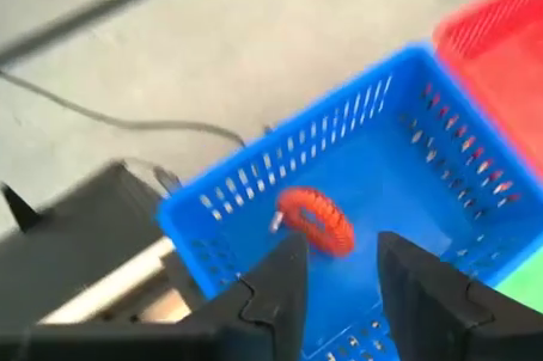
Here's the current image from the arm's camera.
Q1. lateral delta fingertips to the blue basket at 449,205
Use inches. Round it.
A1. right by 3

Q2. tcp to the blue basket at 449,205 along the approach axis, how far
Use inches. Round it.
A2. 5

